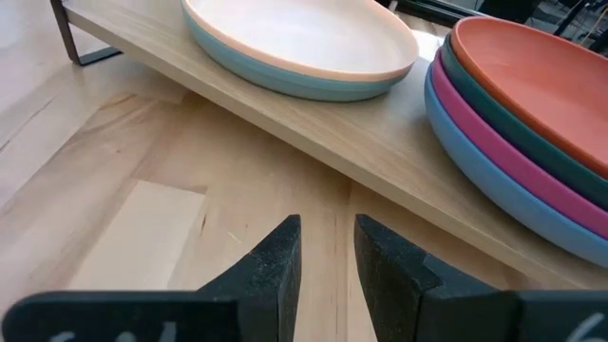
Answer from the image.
What forward advance puts the fingertips level with the light-blue plate at (284, 77) (centimeters)? A rough figure will do. Just the number.
10
Lateral offset, tool tip to the light-blue plate at (284, 77) (centimeters)? A rough figure will do.
left 2
